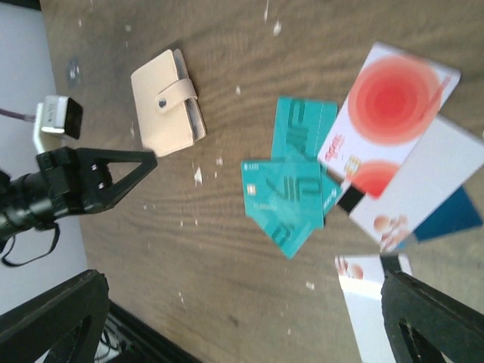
Looking at the image, does the teal card near (305, 121) sit to the right of the end effector?
A. Yes
B. No
Answer: A
Which way is the card holder near (170, 120) from the fingertips, left or right, and how far?
A. 0.081 metres to the right
B. 0.081 metres to the left
Answer: B
Gripper-frame vertical error to the teal card near (305, 121)?
Answer: 0.017 metres up
After going 0.1 metres forward, am I still short of the card holder near (170, 120)?
A. Yes
B. No
Answer: A
